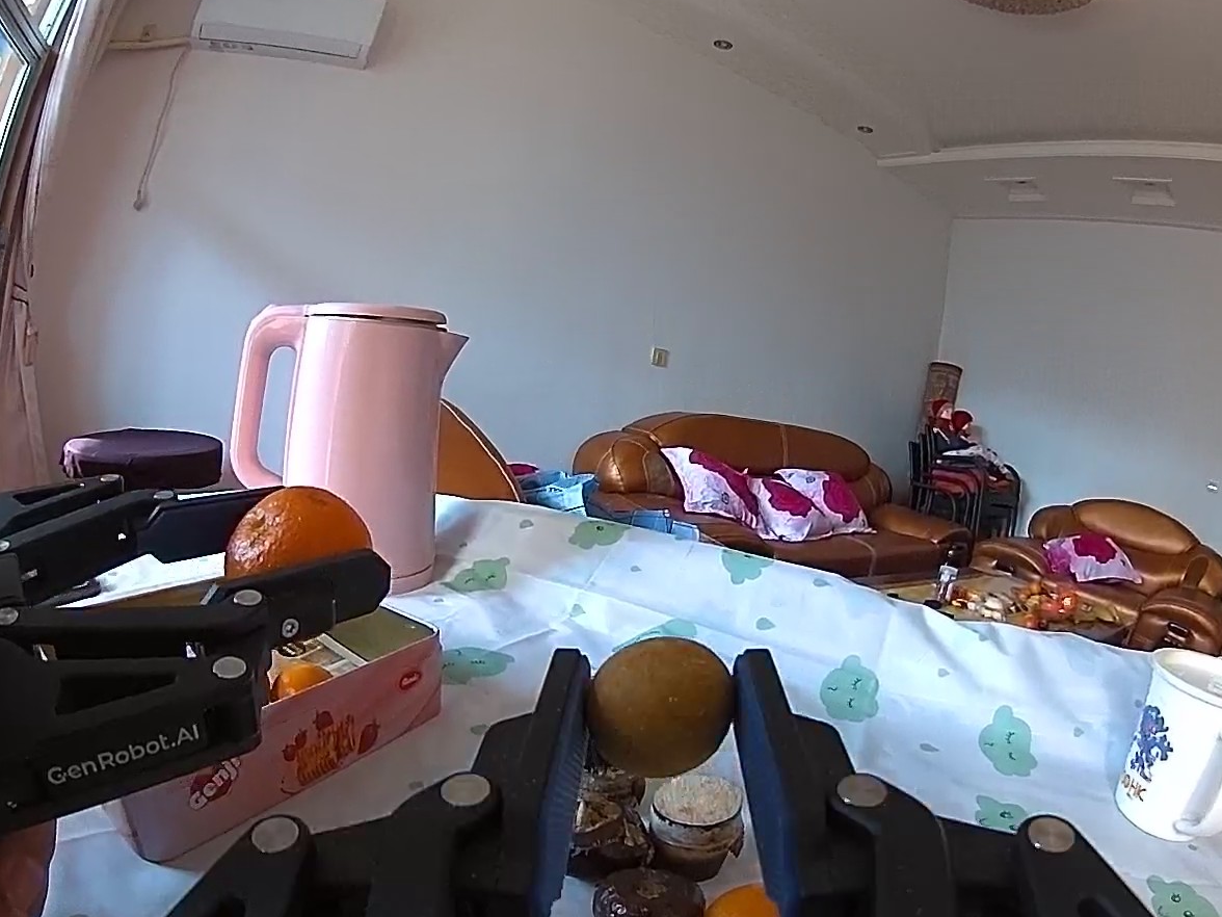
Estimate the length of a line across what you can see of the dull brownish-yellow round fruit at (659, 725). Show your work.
Physical size ≈ 2.6 cm
Opposite edges: (659, 637), (659, 776)
Apparent size = 776 − 637 = 139 px
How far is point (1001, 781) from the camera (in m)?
0.32
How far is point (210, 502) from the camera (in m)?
0.16
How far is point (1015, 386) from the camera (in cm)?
397.5
